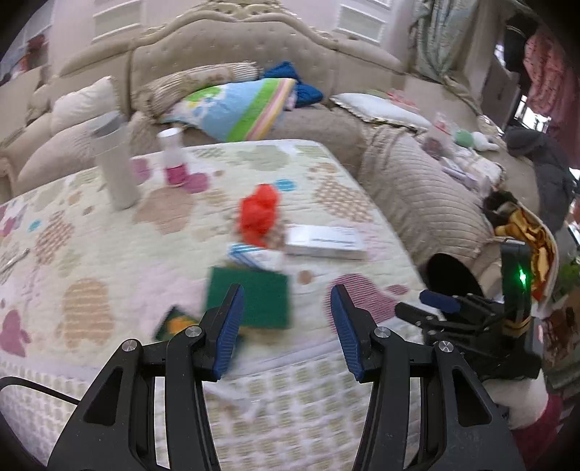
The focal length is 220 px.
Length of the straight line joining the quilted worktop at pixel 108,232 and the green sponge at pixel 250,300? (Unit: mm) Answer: 278mm.
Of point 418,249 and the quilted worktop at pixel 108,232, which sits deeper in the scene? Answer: Point 418,249.
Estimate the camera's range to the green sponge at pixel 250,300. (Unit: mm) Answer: 237mm.
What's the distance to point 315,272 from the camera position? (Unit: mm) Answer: 306mm.
